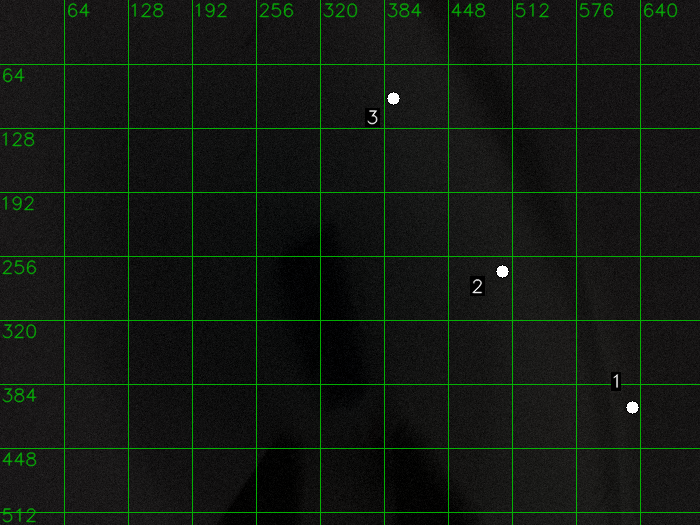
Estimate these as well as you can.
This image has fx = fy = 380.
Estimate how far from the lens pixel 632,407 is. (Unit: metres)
The estimated depth of pixel 632,407 from the camera is 0.097 meters.
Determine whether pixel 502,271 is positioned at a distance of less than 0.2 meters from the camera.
Yes
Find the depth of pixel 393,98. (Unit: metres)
The camera sees pixel 393,98 at a depth of 0.094 meters.
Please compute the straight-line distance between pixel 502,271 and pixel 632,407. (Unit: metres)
From pixel 502,271 to pixel 632,407 it is 0.074 meters.
